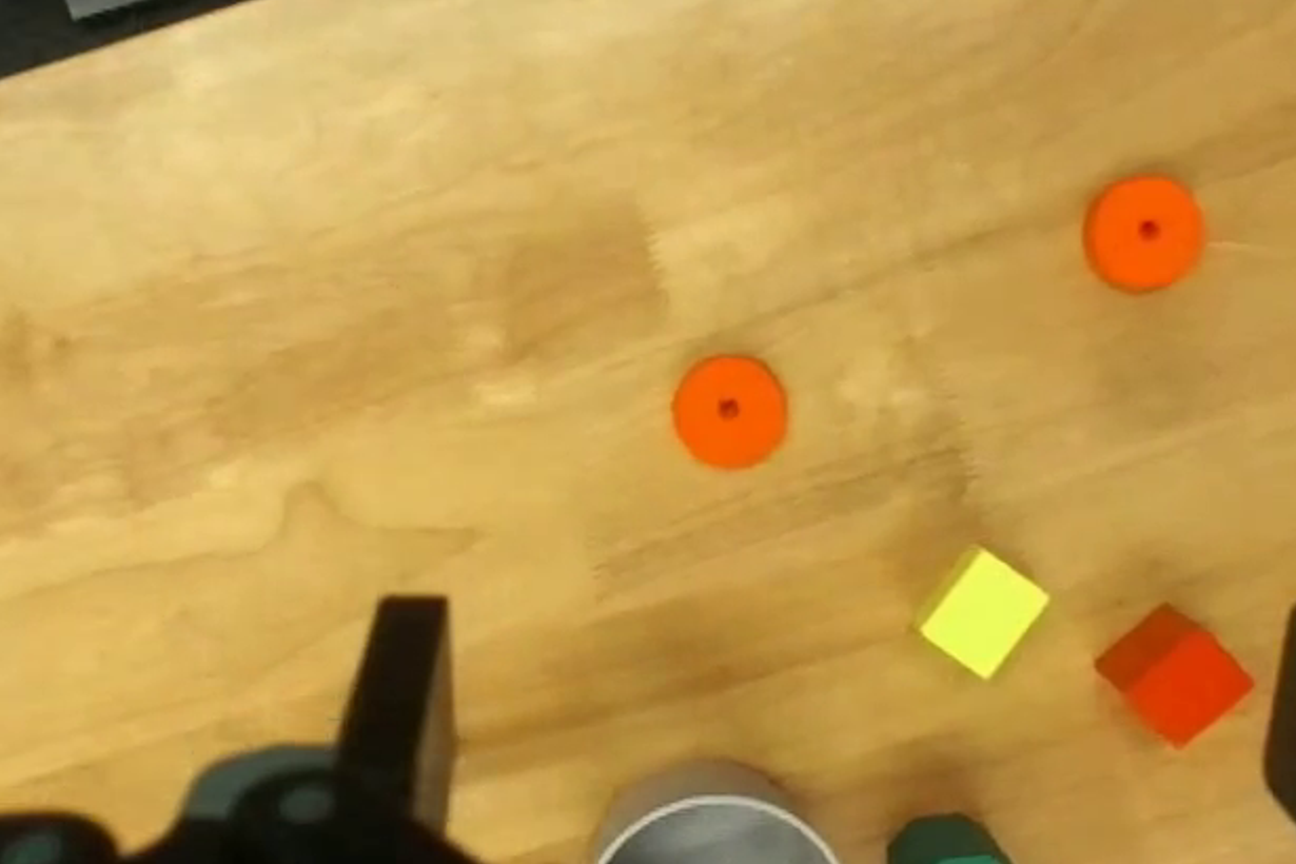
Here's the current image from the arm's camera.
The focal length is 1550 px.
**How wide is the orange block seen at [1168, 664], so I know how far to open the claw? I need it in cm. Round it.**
Measured across, the orange block seen at [1168, 664] comes to 4 cm.

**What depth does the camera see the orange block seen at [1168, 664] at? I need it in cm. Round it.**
The orange block seen at [1168, 664] is at a depth of 50 cm.

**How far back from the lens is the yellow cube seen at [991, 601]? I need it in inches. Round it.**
Along the camera's viewing axis, the yellow cube seen at [991, 601] is 20 in out.

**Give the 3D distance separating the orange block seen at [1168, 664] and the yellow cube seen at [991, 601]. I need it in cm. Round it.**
The real-world distance between the orange block seen at [1168, 664] and the yellow cube seen at [991, 601] is approximately 6 cm.

